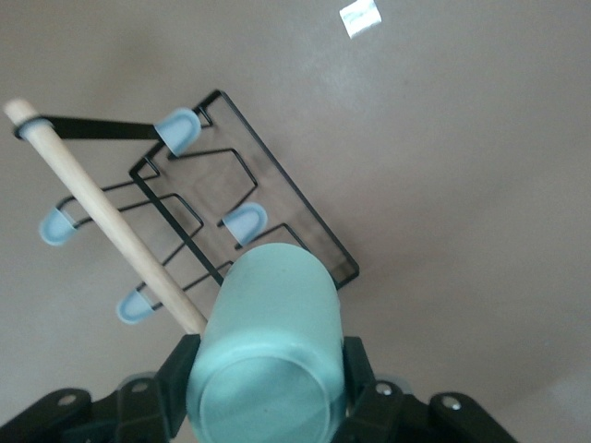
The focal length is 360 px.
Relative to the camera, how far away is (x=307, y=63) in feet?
1.07

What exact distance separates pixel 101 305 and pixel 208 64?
300 mm

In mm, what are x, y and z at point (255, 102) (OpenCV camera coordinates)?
(-41, -115, 343)

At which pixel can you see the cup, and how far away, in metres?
(272, 346), 0.115 metres

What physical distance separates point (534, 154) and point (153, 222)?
37.6 cm

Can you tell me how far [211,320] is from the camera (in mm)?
145

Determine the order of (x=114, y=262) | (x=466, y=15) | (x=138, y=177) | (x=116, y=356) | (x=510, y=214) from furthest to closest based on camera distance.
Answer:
(x=116, y=356), (x=114, y=262), (x=138, y=177), (x=510, y=214), (x=466, y=15)

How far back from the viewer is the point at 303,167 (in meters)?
0.35

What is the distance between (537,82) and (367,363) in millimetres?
302

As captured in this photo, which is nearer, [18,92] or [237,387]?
[237,387]

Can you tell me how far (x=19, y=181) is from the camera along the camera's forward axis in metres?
0.40

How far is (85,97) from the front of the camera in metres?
0.36

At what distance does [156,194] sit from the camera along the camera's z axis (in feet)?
1.23

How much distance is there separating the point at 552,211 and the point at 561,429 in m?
0.23

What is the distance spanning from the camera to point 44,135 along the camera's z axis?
0.621 ft

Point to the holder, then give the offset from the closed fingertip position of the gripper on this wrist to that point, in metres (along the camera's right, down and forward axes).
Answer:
(199, 208), offset (-0.092, -0.075, 0.209)

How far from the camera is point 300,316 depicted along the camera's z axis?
5.14 inches

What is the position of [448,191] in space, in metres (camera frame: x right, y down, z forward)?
(0.142, -0.030, 0.335)

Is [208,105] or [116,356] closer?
[208,105]
